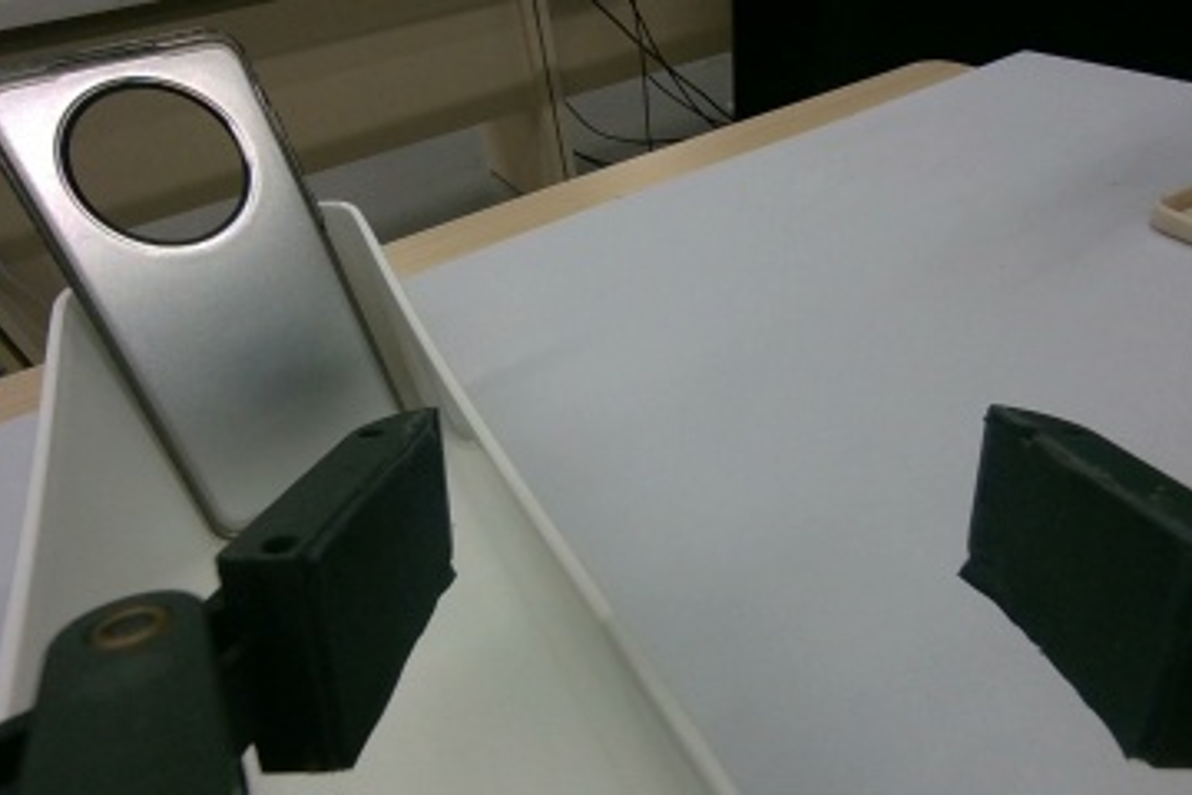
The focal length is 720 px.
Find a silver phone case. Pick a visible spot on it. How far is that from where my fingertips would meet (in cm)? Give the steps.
Where the fingertips would meet: at (715, 446), depth ≈ 11.4 cm
Silver phone case: at (223, 313), depth ≈ 25.1 cm
Ahead = object depth - fingertip depth = 25.1 - 11.4 = 13.7 cm
Right of the fingertips ≈ -16.1 cm
Down from the fingertips ≈ -3.7 cm
Total distance = √(ahead² + right² + down²) = √(13.7² + (-16.1)² + (-3.7)²) = 21.5 cm
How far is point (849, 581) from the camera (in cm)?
23.1
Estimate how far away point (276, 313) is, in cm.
25.9
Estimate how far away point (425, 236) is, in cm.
50.1
